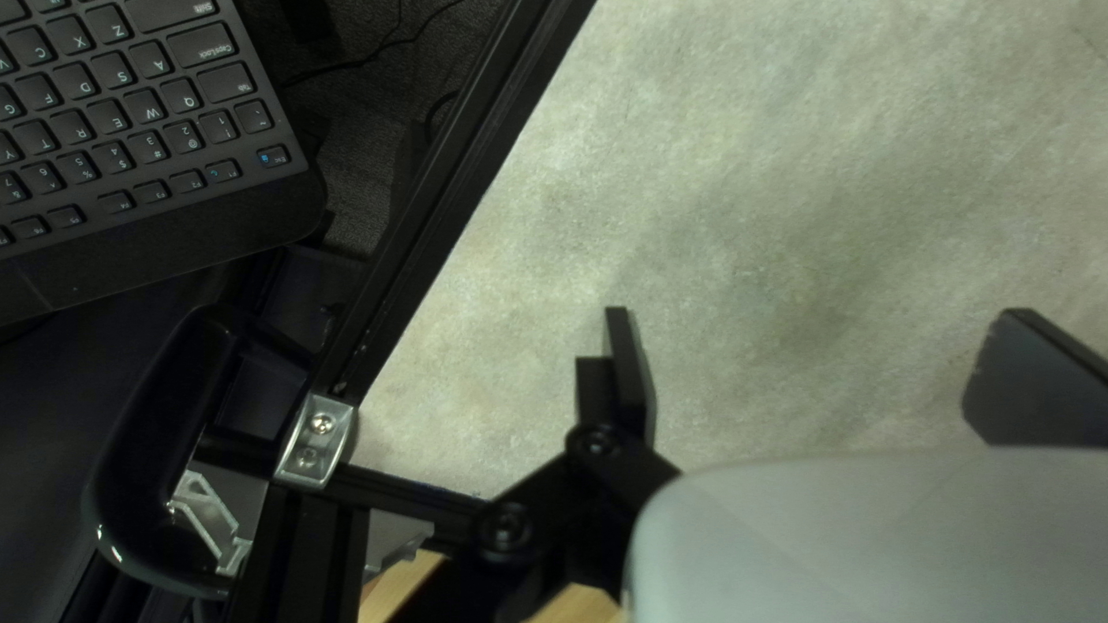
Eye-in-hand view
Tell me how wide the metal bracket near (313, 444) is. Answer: 2.0 centimetres
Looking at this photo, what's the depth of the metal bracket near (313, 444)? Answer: 23.9 centimetres
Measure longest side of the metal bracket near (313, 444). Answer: 3.5 centimetres
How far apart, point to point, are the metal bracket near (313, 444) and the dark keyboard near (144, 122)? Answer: 20.5 centimetres
